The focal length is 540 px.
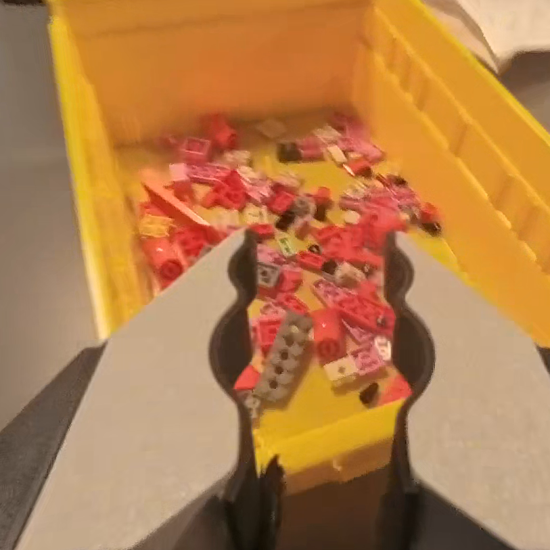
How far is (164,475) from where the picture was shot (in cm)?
7.3

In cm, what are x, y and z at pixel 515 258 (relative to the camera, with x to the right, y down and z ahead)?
(13.0, -0.8, 28.1)

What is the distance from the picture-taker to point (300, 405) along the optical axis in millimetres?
275

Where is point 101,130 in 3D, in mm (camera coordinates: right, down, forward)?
(-104, -87, 352)

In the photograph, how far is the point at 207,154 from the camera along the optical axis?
0.384 meters

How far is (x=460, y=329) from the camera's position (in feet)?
0.315

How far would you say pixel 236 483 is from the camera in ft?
0.233

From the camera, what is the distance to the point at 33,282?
33.0cm

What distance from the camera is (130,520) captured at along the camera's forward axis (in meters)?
0.067

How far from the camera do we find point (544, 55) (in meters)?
0.486

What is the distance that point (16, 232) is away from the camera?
1.165ft
